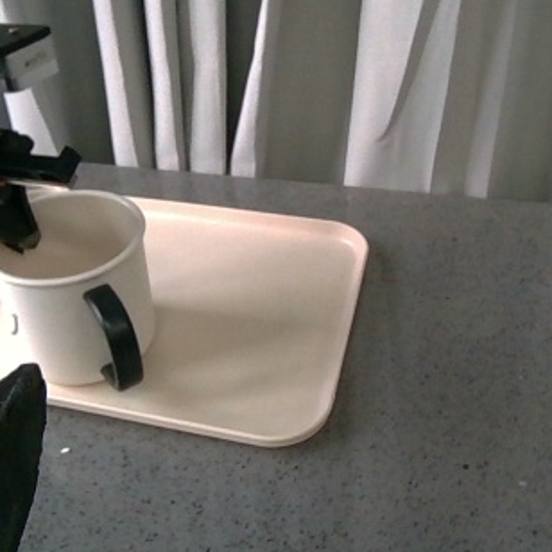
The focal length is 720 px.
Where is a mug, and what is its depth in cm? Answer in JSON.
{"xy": [74, 293], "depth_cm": 38.3}
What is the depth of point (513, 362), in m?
0.449
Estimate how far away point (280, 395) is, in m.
0.424
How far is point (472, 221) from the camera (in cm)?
59.1
